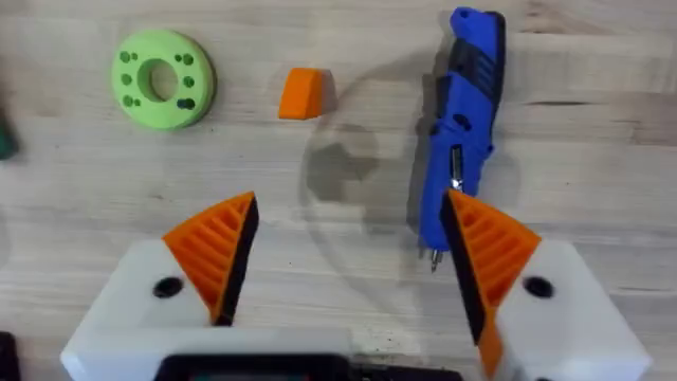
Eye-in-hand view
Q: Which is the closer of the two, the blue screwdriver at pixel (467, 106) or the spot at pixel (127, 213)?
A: blue screwdriver at pixel (467, 106)
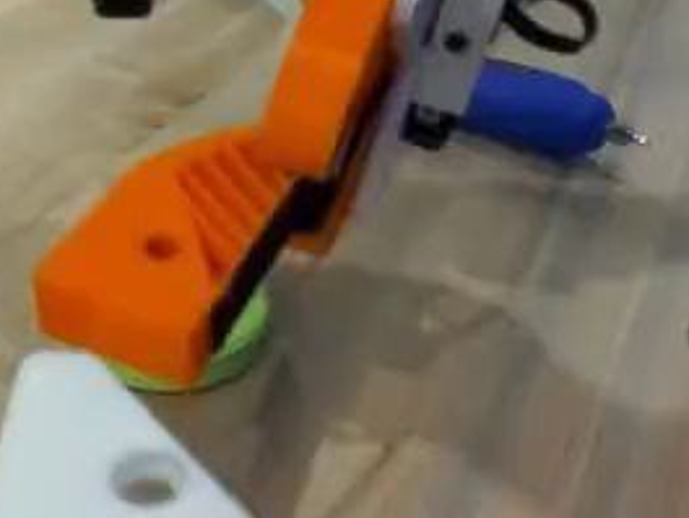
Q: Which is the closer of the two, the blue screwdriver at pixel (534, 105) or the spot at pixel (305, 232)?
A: spot at pixel (305, 232)
